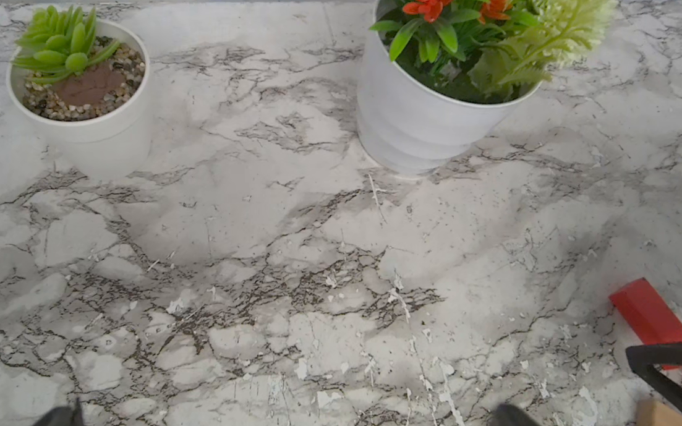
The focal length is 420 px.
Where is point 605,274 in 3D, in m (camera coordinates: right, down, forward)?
(0.222, 0.048, 0.403)

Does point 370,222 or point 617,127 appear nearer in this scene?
point 370,222

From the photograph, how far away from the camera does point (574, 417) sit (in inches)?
13.51

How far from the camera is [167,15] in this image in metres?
0.40

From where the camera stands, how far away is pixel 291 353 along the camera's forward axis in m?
0.30

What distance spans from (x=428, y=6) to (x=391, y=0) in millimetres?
55

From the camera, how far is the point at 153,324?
0.29m

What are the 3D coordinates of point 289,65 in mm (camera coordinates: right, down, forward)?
(-55, -141, 413)

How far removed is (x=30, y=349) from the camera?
25.8cm

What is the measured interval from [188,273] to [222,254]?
2.9 centimetres

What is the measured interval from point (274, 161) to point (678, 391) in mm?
294

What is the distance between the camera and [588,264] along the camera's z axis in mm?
402

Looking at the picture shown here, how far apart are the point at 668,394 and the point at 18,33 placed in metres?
0.56

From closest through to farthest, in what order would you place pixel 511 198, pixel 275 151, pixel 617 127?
pixel 275 151, pixel 511 198, pixel 617 127

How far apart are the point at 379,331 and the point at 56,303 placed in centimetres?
23.8

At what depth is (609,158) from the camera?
0.46 m

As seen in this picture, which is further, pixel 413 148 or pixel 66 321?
pixel 413 148

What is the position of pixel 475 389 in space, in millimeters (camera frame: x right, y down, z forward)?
(94, 120, 331)

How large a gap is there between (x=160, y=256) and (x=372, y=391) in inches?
7.13

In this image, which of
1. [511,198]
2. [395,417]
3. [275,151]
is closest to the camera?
[395,417]

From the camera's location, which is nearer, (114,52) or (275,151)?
(114,52)

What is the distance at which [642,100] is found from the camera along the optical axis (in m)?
0.51

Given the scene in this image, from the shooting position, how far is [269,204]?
34.7cm
